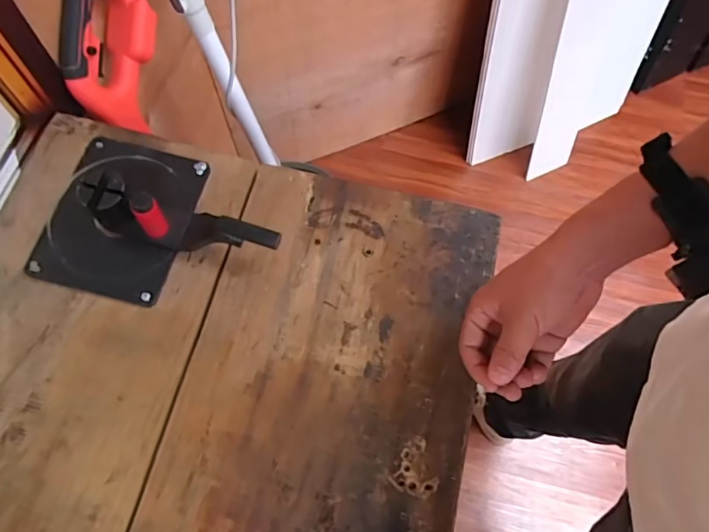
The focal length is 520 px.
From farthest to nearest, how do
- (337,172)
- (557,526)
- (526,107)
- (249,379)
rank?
(526,107) → (337,172) → (557,526) → (249,379)

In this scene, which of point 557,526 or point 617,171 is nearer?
point 557,526

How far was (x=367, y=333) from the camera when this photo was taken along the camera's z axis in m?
0.587

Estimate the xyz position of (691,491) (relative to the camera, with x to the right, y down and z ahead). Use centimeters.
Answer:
(25.1, 16.8, 38.9)

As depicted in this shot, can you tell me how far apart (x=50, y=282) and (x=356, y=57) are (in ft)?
2.930

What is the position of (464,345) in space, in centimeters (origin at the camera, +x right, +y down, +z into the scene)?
(9.2, 6.7, 43.6)

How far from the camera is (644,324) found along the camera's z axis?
0.625 m

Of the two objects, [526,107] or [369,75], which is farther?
[526,107]

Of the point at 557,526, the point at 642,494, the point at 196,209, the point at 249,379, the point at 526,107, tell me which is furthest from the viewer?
the point at 526,107

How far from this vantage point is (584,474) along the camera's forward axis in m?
1.235

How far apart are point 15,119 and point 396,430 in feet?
1.894

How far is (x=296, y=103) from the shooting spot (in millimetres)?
1286

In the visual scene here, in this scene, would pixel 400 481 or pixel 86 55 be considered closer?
pixel 400 481

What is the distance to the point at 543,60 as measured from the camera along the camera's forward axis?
66.59 inches

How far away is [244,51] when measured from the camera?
1104 millimetres

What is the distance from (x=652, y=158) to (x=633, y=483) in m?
0.315

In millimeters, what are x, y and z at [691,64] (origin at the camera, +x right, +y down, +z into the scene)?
(1039, -619, 1606)

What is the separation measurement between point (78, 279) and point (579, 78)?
6.599ft

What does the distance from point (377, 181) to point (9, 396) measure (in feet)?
3.775

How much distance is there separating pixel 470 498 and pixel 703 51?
1455mm

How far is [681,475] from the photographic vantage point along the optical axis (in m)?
0.403

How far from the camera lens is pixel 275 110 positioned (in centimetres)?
127.3

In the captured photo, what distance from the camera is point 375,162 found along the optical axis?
5.073 feet
